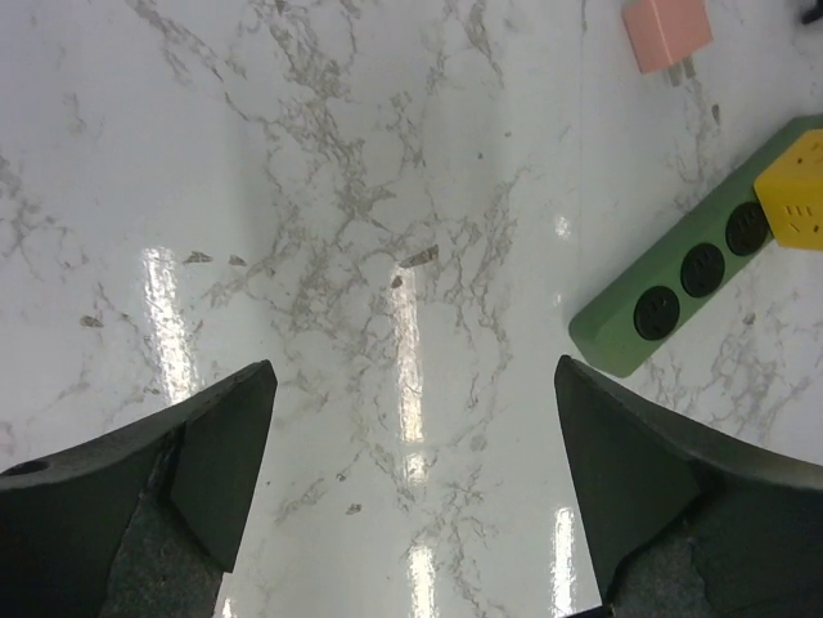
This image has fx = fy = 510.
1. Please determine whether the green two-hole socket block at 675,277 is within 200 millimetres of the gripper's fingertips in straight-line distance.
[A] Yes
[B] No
B
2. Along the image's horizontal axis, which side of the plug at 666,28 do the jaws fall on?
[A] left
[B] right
A
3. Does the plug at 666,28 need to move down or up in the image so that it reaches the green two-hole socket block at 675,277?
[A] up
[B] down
B
